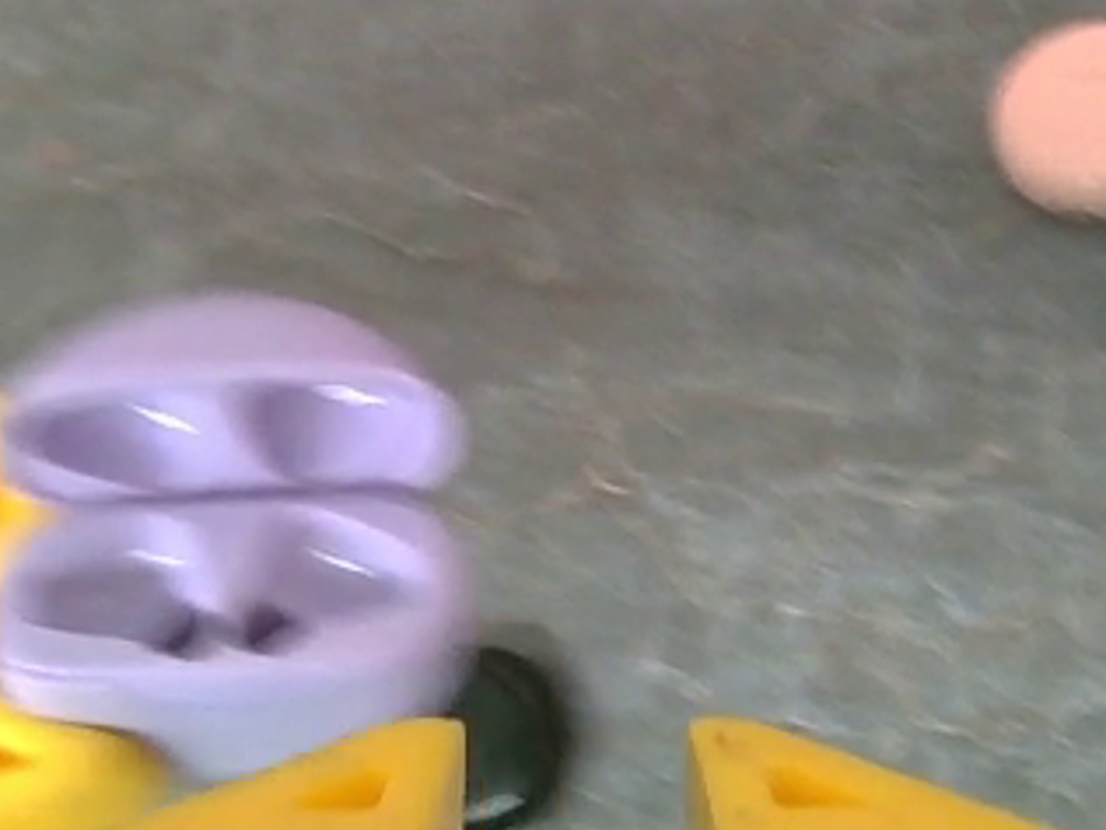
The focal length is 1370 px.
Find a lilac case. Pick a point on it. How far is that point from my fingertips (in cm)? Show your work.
Where the fingertips would meet: at (583, 780), depth: about 9.3 cm
Lilac case: at (239, 593), depth: about 13.9 cm
Forward = object depth - fingertip depth = 13.9 - 9.3 = 4.6 cm
Right of the fingertips: about -3.5 cm
Down from the fingertips: about -0.2 cm
Distance = sqrt(forward^2 + right^2 + down^2) = sqrt(4.6^2 + (-3.5)^2 + (-0.2)^2) = 5.8 cm
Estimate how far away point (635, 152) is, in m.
0.405
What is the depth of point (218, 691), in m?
0.134
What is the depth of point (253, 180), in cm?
47.1
